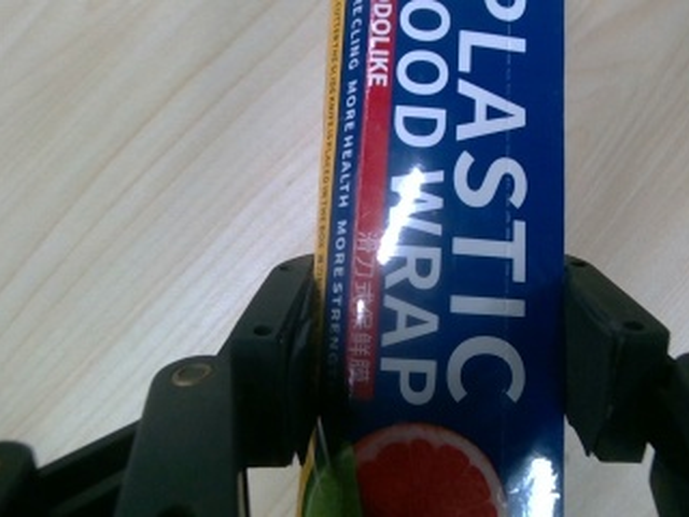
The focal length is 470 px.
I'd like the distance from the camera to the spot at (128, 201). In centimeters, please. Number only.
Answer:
19.7
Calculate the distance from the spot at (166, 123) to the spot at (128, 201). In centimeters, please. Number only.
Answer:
3.5
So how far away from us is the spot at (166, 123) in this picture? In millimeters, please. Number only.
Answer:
196
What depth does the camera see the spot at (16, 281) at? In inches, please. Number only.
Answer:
7.8
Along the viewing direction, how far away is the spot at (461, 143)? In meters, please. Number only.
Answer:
0.087
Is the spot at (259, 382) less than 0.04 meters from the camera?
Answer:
No.
